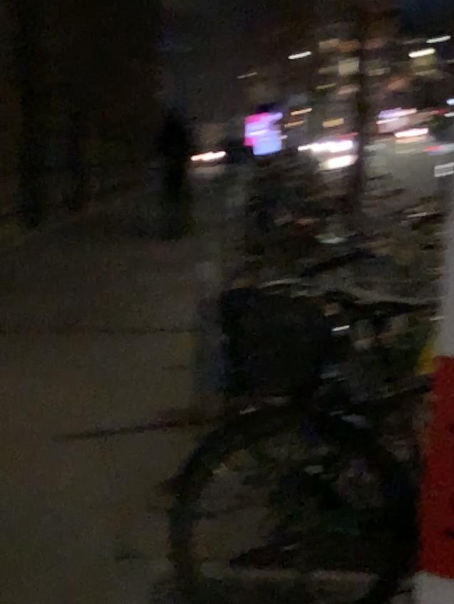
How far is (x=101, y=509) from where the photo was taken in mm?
4180

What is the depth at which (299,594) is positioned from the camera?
3.36m

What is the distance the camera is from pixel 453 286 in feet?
7.99

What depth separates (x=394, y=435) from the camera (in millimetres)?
3274

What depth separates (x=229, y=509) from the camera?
420 centimetres
